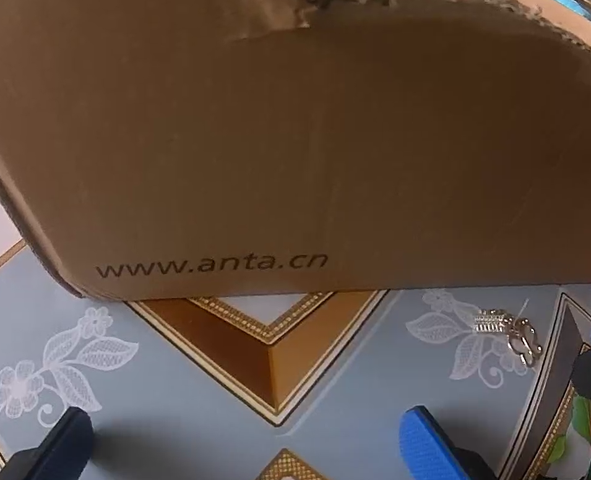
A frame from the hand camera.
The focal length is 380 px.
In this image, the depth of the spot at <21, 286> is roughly fourteen centimetres.
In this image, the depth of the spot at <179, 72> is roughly seven centimetres.
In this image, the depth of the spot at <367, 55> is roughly seven centimetres.
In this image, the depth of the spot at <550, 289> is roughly sixteen centimetres.
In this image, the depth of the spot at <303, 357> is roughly thirteen centimetres.
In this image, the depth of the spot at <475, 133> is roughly nine centimetres.
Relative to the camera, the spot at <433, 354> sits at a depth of fourteen centimetres.
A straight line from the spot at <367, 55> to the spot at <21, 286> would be sixteen centimetres long.
